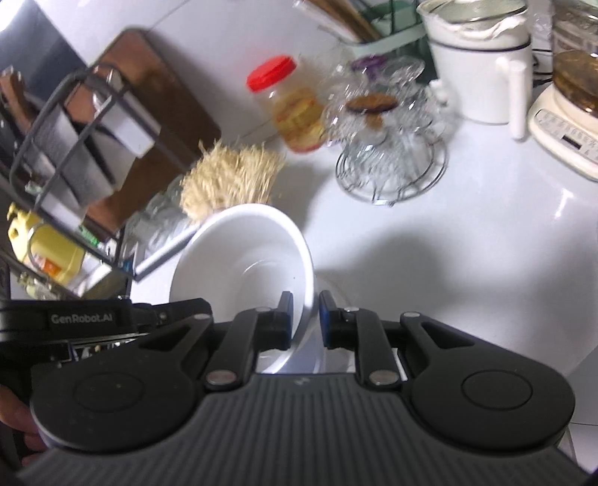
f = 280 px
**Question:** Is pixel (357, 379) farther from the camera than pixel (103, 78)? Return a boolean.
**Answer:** False

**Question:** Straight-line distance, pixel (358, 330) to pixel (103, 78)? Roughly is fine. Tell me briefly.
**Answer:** approx 418 millimeters

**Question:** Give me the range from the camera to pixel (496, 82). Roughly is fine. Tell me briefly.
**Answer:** 264 millimeters or so.

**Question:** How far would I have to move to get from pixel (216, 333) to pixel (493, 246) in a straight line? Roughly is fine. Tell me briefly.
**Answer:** My estimate is 291 millimeters.

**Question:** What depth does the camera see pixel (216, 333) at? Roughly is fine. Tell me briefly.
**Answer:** 85 millimeters, roughly.

